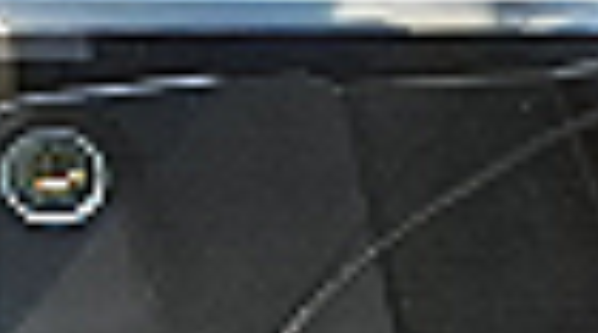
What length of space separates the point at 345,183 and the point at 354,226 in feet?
0.092

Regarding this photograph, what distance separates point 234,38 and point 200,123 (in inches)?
13.09

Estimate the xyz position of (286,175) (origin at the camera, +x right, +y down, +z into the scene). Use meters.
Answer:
(-0.007, 0.006, 0.469)

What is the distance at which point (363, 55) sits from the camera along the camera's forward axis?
81.3 centimetres

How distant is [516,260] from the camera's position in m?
0.505

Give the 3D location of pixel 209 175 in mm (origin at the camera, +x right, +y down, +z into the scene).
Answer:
(-51, 6, 459)

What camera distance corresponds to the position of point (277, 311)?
16.92 inches

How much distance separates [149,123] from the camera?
1.525 feet

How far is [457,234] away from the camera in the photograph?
1.669 feet

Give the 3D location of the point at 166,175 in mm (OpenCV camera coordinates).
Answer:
(-75, 6, 454)

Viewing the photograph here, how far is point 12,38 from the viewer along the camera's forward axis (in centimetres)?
74.0

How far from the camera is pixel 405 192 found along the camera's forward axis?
0.520 metres

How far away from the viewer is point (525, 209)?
1.730 ft

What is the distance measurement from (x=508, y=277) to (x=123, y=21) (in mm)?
433

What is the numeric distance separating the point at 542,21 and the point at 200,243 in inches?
21.82

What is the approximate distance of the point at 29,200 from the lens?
1.393 ft
